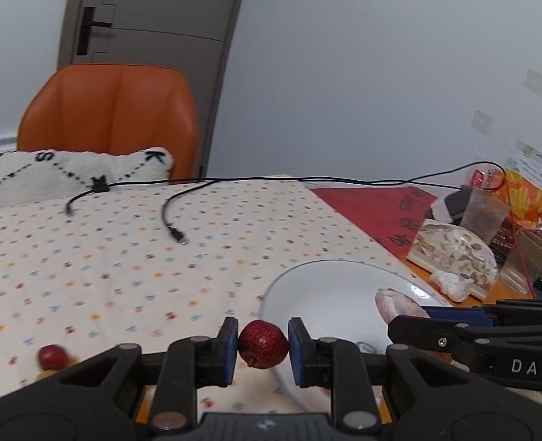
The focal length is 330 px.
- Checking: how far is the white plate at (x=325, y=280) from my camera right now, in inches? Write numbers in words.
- twelve inches
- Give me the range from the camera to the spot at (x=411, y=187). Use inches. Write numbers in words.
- thirty-three inches
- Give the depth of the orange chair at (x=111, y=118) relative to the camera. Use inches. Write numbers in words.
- thirty inches
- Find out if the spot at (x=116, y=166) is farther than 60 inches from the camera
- nope
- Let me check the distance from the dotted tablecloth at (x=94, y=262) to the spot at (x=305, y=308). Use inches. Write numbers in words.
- eight inches
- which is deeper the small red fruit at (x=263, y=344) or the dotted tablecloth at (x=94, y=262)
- the dotted tablecloth
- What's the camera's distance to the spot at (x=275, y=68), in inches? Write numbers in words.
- fifty-three inches
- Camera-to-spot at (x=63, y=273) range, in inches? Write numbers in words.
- ten inches
